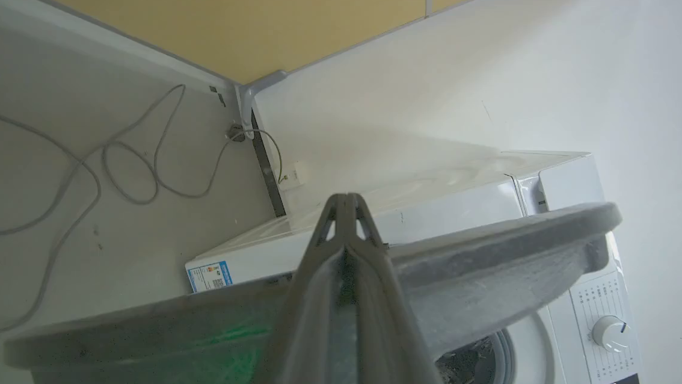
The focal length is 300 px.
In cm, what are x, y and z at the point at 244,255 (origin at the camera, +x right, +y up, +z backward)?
(-21.3, -14.0, -65.2)

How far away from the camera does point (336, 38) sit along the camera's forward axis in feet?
2.83

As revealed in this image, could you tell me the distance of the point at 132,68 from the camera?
737 mm

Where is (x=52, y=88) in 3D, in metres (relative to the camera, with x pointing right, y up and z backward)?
(-0.563, 0.202, -0.549)

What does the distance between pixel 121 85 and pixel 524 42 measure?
1187mm

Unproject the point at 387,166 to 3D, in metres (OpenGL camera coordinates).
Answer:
(0.171, 0.094, -1.083)

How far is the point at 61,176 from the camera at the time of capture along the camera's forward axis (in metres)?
0.53

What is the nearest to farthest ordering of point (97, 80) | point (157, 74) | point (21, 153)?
1. point (21, 153)
2. point (97, 80)
3. point (157, 74)

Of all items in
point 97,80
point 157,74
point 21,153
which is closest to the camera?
point 21,153

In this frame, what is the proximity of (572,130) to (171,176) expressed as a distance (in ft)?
3.97

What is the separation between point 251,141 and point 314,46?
462mm

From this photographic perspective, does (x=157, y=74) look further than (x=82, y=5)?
Yes

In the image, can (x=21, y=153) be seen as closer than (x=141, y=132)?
Yes

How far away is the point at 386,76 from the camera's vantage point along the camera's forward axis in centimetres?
106.0

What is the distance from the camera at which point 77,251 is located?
1.719 feet

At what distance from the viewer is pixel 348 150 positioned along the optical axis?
3.681 ft

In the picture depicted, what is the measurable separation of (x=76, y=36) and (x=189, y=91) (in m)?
0.32

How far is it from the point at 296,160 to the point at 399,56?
0.55m

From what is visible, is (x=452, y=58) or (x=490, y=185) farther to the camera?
(x=452, y=58)

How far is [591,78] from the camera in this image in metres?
0.88

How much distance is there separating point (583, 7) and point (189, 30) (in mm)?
1185

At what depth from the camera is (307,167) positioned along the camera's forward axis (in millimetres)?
1171

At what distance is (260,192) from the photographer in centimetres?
112.3
